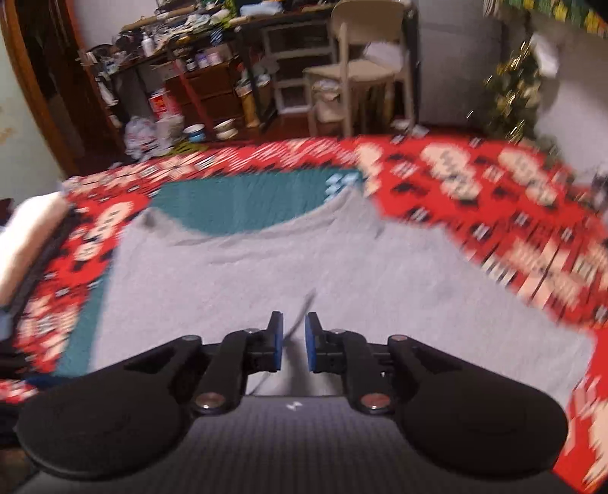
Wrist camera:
Point 293,100 sits 177.7 cm from the camera.
The segment joining point 136,43 and point 339,349 has a length of 238.1 cm.
The actual distance between point 293,100 and point 150,357 is close to 201.1 cm.
